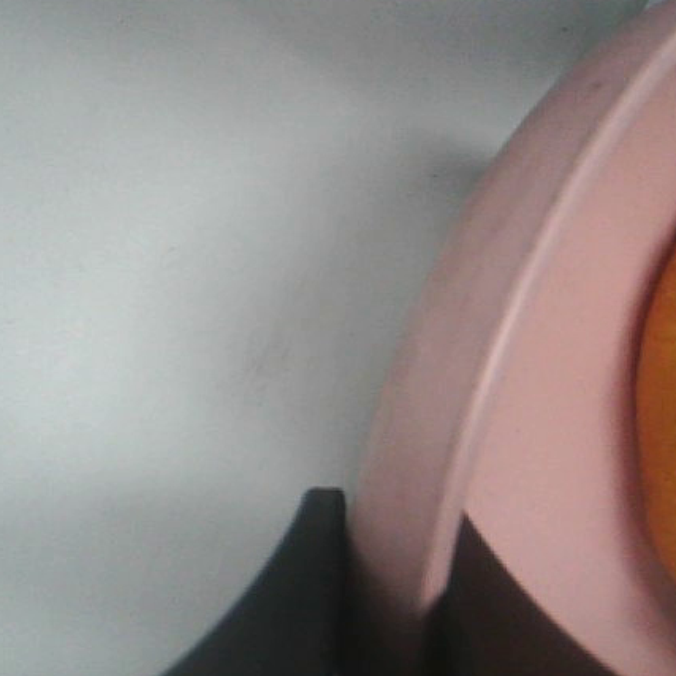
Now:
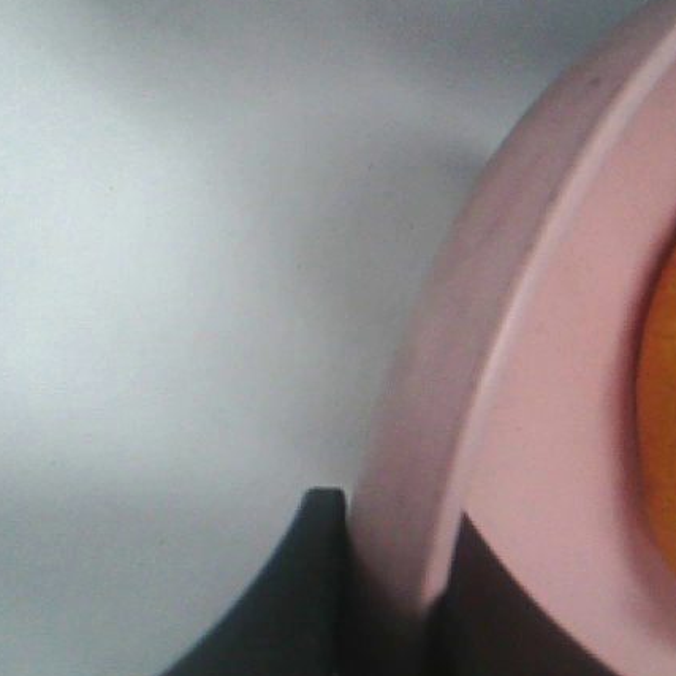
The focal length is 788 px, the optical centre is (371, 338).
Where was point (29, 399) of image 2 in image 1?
out of view
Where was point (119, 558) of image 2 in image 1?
out of view
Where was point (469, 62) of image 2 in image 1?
[139, 42]
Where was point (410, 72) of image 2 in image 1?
[35, 57]
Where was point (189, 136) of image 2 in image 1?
out of view
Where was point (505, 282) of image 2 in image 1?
moved
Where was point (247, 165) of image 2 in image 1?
out of view
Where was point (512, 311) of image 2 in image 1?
moved
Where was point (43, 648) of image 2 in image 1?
out of view
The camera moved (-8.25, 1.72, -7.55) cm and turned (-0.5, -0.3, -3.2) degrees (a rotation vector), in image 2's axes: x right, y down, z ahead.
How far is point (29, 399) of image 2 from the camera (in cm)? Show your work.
In image 1: out of view, so can't triangulate
Estimated depth ~ 20.7 cm
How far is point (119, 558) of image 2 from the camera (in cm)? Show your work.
In image 1: out of view, so can't triangulate
Estimated depth ~ 23.1 cm
